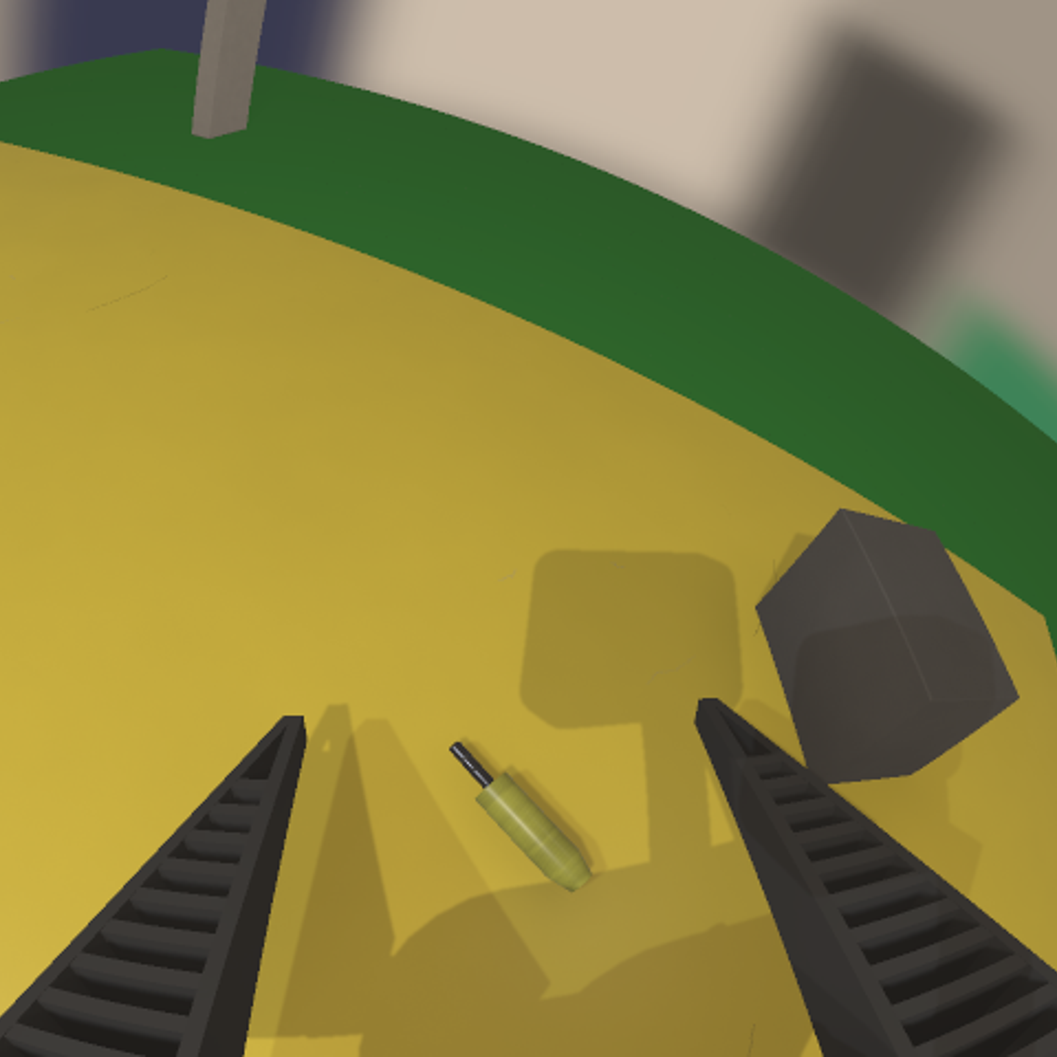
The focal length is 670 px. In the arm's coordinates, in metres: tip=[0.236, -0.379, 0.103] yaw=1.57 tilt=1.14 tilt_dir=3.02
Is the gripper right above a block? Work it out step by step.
Block: pixel (879, 650)
Going straight down, the gripper lands at: (474, 765)
Gap right in the image: about 0.114 m
Gap up in the image: about 0.020 m
Image right, in the arm's axes = (cos(yaw), sin(yaw)) = (cos(1.57), sin(1.57)) = (0.001, 1.000)
Image up, in the arm's axes = (-sin(yaw), cos(yaw)) = (-1.000, 0.001)
Move = gap right * image right + gap up * image up = 0.114 * (0.001, 1.000) + 0.020 * (-1.000, 0.001) = (-0.020, 0.114) m
Target = tip + move = (0.236, -0.379) + (-0.020, 0.114) = (0.216, -0.265) m
Distance to move = sqrt((-0.020)^2 + 0.114^2) = 0.116 m
Lined up (within 0.02 m)? 0.116 >= 0.02, so no
